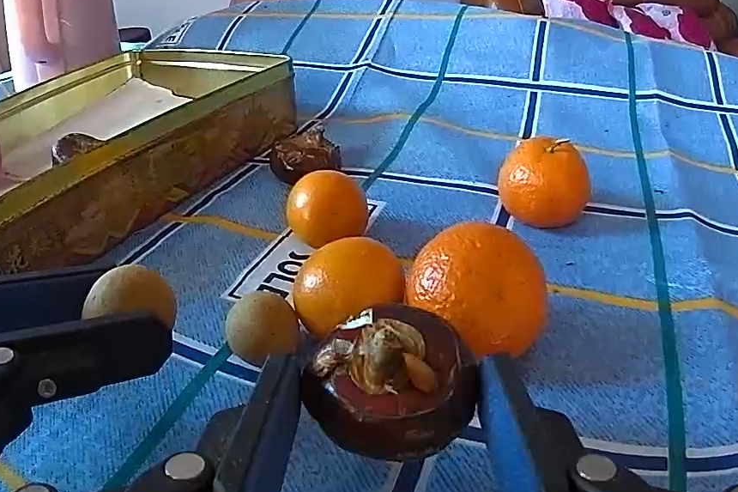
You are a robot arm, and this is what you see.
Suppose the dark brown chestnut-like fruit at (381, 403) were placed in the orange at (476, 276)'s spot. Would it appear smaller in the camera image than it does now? yes
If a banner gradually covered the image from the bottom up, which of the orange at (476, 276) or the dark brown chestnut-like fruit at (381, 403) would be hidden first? the dark brown chestnut-like fruit
